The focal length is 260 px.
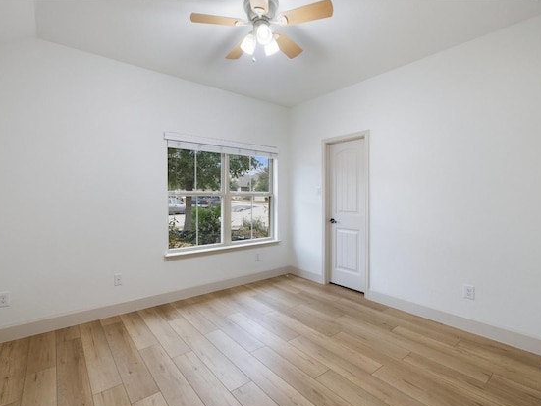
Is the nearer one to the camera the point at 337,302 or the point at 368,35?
the point at 368,35

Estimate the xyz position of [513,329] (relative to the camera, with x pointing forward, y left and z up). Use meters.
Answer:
(2.37, -2.08, -1.09)

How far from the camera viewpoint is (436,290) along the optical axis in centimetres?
281

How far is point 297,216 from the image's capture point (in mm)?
4270

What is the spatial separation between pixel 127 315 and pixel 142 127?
6.82ft

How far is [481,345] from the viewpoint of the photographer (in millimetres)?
2362

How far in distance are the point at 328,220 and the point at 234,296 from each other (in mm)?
1713

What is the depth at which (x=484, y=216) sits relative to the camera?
2523 millimetres

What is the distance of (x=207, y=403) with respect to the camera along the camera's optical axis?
1.59 metres

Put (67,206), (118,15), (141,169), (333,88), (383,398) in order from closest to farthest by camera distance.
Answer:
(383,398)
(118,15)
(67,206)
(141,169)
(333,88)

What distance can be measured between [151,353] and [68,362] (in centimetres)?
61

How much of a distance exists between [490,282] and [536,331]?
44 centimetres

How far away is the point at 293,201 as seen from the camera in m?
4.34

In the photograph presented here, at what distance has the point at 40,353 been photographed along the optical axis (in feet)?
6.59

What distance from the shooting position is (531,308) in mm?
2298

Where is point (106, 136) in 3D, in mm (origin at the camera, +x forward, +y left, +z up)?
(2664, 1737, 703)

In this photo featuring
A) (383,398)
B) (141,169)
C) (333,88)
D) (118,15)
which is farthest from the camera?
(333,88)

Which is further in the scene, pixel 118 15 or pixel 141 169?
pixel 141 169

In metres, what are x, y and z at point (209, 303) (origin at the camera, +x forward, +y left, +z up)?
(3.07, 0.74, -1.20)

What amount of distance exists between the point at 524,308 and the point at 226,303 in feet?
9.15

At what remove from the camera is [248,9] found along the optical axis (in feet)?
6.48

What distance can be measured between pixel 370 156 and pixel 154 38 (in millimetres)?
2677
